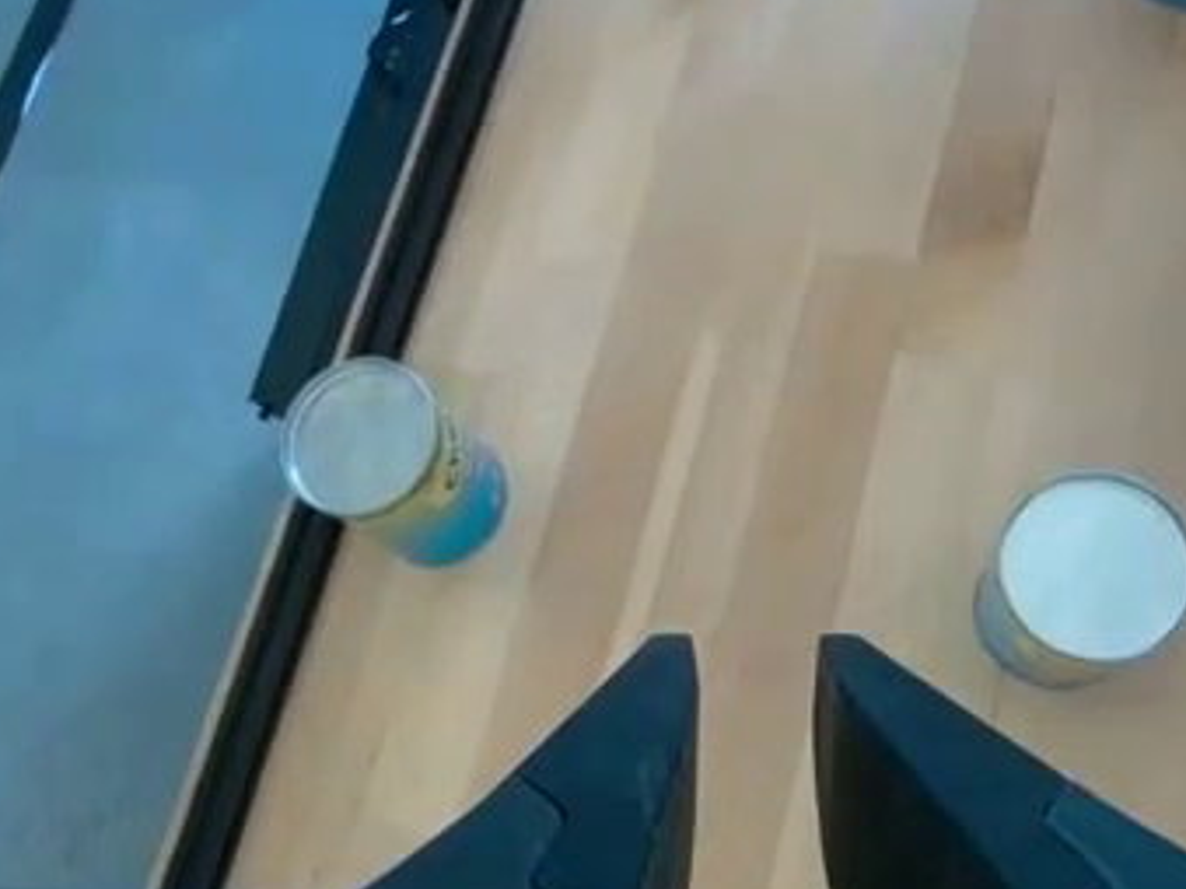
Q: Sweeping across the picture rightward, which of the blue-labelled can at (393, 470) or the white-topped can at (1082, 600) gets touched last?
A: the white-topped can
Q: With pixel x growing to the right, is the x of the white-topped can at (1082, 600) minus the x of the blue-labelled can at (393, 470) negative or positive?
A: positive
